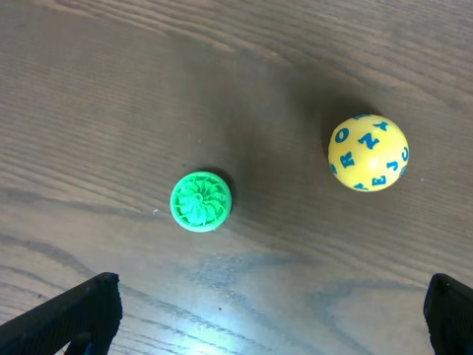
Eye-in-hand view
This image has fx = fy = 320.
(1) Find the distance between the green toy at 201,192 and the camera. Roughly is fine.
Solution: ~0.27m
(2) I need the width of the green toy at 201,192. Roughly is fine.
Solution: ~0.05m
